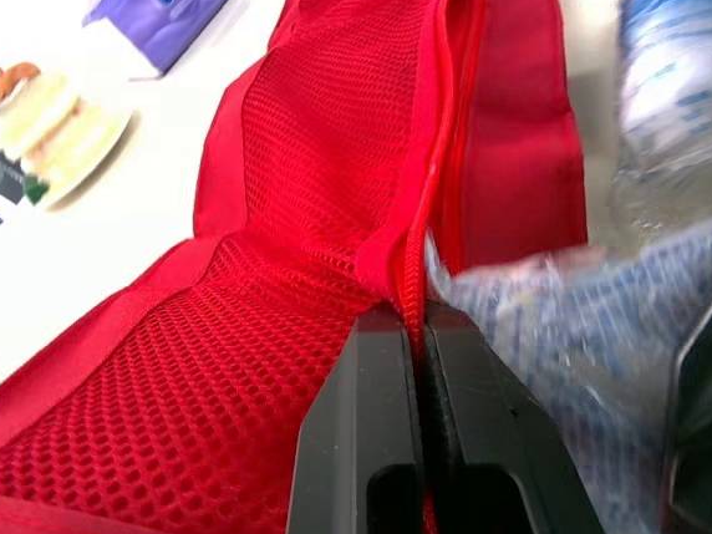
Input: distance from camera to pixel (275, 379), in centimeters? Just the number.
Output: 10.0
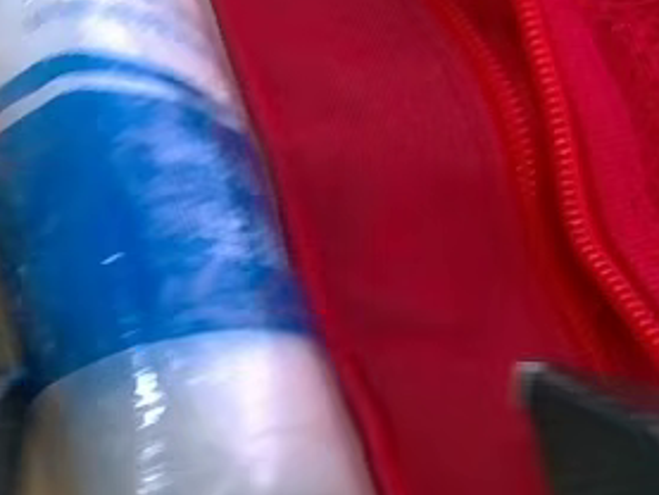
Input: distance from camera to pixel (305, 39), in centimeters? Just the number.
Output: 13.8
